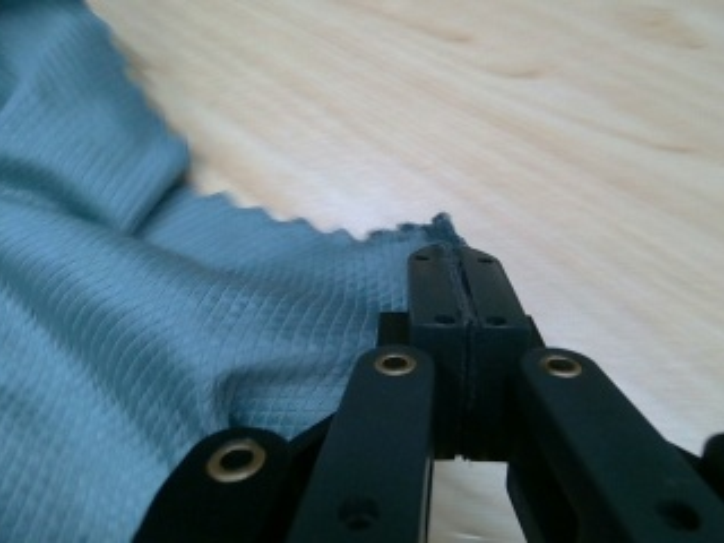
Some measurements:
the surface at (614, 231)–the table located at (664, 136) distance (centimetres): 5.2
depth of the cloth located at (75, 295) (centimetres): 12.4
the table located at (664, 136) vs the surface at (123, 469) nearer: surface at (123, 469)
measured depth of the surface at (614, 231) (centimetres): 15.2
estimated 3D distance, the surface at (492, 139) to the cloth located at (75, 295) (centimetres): 13.6
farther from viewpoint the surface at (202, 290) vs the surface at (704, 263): surface at (704, 263)
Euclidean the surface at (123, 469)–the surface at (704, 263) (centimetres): 16.6
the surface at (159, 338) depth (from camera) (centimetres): 11.6
